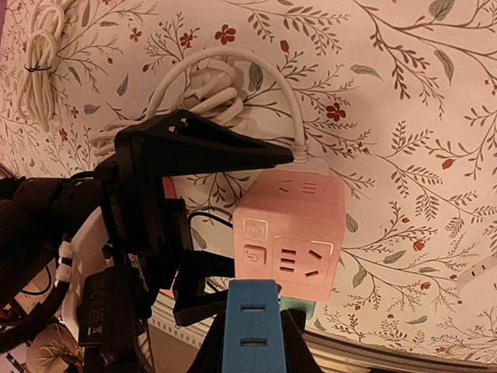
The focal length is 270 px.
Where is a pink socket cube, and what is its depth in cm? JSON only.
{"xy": [289, 219], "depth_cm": 13.0}
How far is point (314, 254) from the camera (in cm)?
13.3
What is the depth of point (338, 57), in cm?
16.9
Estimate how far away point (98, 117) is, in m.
0.26
